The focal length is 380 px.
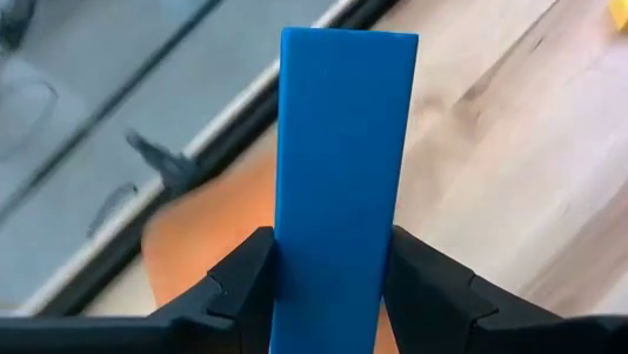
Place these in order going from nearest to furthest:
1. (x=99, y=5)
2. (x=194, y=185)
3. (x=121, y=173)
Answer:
(x=194, y=185), (x=121, y=173), (x=99, y=5)

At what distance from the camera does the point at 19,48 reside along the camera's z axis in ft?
6.842

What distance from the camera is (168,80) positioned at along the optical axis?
1621mm

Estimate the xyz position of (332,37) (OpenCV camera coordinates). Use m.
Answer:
(0.004, -0.029, 0.080)

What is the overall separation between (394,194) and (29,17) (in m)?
2.869

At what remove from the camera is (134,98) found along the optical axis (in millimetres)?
1643

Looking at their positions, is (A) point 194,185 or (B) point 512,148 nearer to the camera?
(B) point 512,148

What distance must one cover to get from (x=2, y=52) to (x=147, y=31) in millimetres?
1077

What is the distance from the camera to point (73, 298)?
0.907ft

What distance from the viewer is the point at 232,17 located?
5.446 ft

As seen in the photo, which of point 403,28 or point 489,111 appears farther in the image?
point 403,28

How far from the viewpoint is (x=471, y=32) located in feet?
0.933

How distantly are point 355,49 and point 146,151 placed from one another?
0.804ft

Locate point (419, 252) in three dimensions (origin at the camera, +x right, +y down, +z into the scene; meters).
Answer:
(0.024, 0.017, 0.089)

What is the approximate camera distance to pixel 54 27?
2045mm

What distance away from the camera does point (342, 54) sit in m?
0.081

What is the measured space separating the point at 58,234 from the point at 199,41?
1.000m

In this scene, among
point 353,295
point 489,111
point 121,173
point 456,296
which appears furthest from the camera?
point 121,173

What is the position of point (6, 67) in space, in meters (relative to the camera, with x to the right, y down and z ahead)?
(-1.737, -0.618, 2.047)

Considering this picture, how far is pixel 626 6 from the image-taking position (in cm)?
24.8

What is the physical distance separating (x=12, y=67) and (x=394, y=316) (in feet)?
8.733

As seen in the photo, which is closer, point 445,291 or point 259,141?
point 445,291

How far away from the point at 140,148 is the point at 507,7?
0.293 meters
